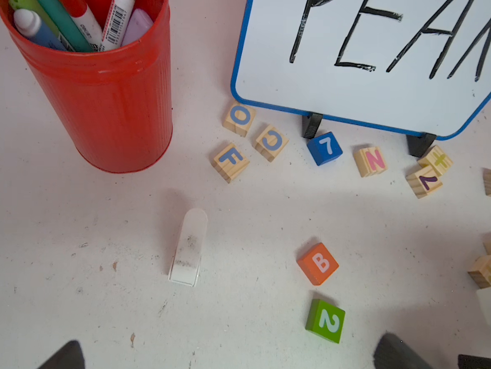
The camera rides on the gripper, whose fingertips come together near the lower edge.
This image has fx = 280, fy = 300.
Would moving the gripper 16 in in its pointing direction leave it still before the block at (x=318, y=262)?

No.

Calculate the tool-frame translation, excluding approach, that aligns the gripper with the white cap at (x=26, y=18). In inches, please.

5 in left / 4 in up.

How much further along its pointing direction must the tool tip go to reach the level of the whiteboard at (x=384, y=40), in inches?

Roughly 10 in.

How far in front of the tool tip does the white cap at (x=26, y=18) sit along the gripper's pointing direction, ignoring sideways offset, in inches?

Roughly 5 in.

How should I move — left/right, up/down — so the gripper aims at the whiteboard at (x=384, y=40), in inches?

7 in right / 4 in up.

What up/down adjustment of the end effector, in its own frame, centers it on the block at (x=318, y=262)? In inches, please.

4 in down.

